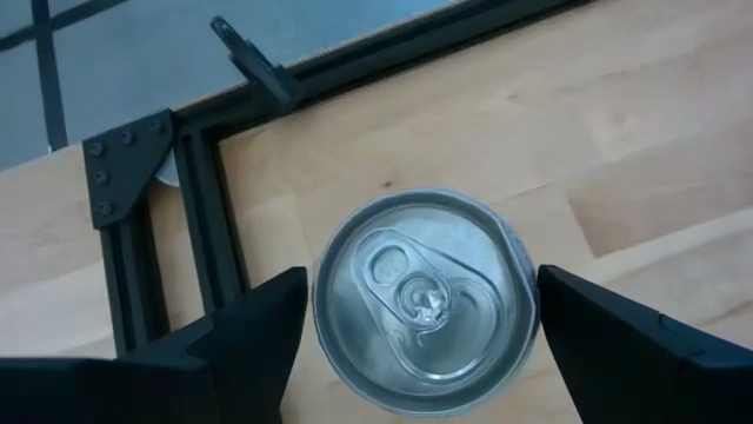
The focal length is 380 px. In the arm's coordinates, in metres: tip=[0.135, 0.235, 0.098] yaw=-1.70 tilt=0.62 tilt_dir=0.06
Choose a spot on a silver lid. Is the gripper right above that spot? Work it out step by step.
Silver lid: at (421, 299)
Going straight down, the gripper lands at: (415, 282)
Offset right in the image ≈ 0.003 m
Offset up in the image ≈ -0.005 m
Image right, in the arm's axes = (cos(yaw), sin(yaw)) = (cos(-1.70), sin(-1.70)) = (-0.129, -0.992)
Image up, in the arm's axes = (-sin(yaw), cos(yaw)) = (0.992, -0.129)
Move = offset right × image right + offset up × image up = 0.003 × (-0.129, -0.992) + (-0.005) × (0.992, -0.129) = (-0.005, -0.002) m
Target = tip + move = (0.135, 0.235) + (-0.005, -0.002) = (0.130, 0.233) m
Distance to move = √((-0.005)² + (-0.002)²) = 0.005 m
Lined up (within 0.02 m)? 0.005 < 0.02, so yes
